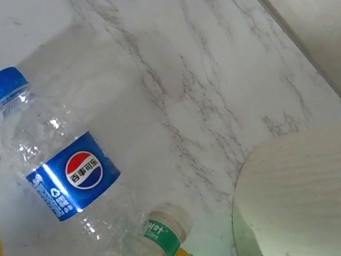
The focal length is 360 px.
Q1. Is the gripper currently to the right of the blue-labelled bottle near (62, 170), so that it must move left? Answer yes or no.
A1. yes

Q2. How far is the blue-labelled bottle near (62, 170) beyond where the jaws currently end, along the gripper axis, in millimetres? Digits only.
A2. 129

